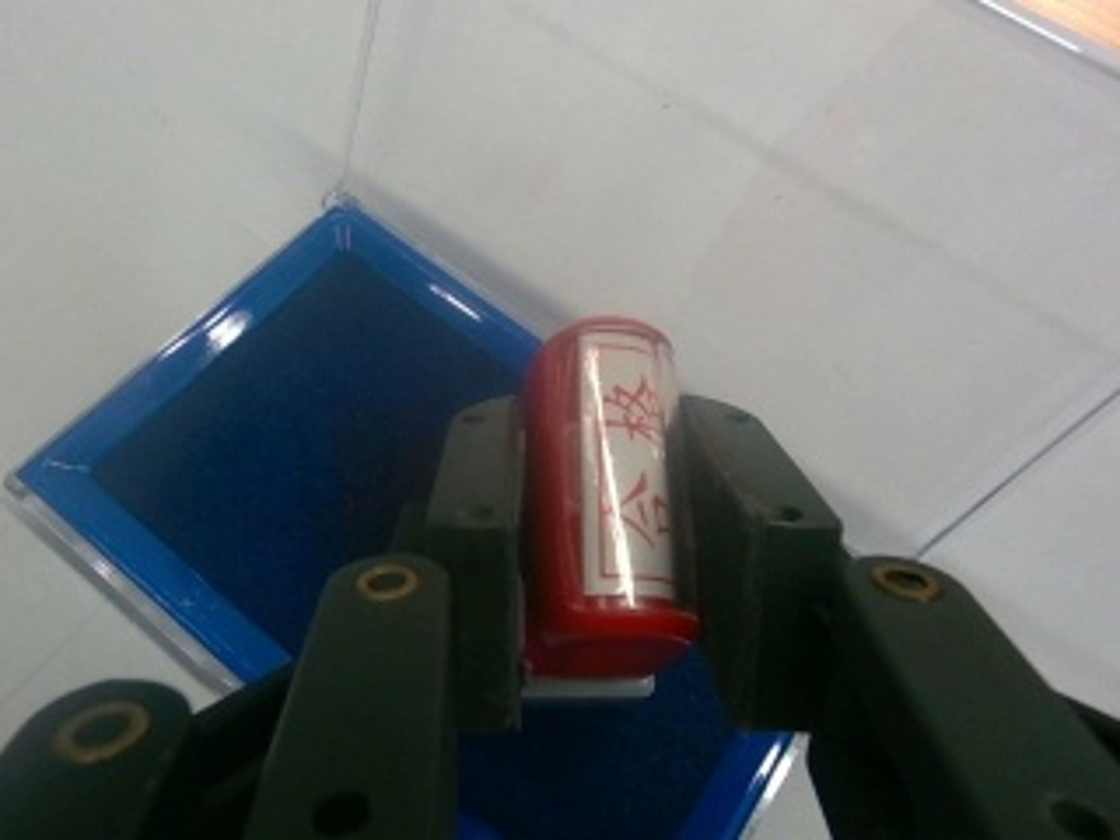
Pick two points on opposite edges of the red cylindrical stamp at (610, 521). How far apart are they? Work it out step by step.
Real span ≈ 4.7 cm
Edges: (610, 320), (610, 677)
Span in the image = 677 - 320 = 357 px
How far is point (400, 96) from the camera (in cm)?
20.1
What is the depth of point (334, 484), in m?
0.139
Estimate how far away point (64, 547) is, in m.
0.143
